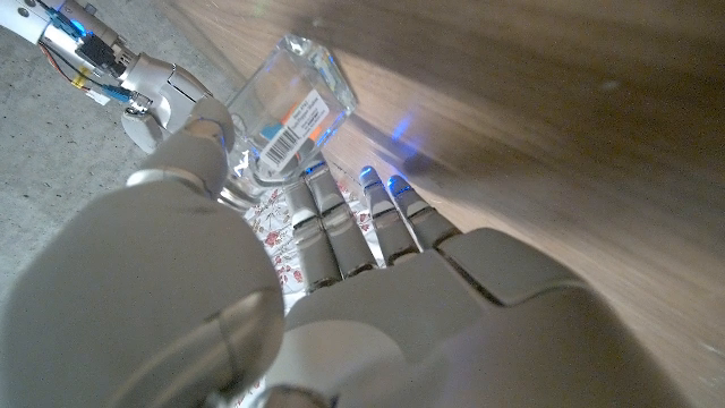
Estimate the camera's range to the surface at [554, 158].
7 cm
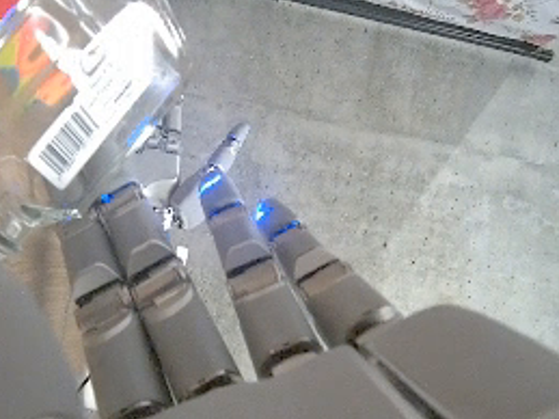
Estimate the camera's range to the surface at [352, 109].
109 cm
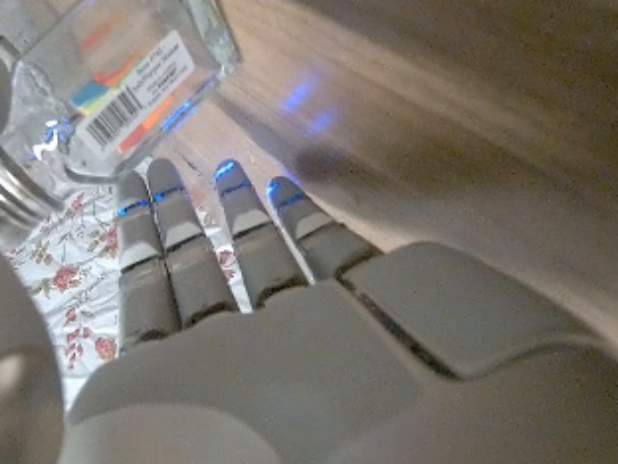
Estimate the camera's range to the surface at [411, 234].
16 cm
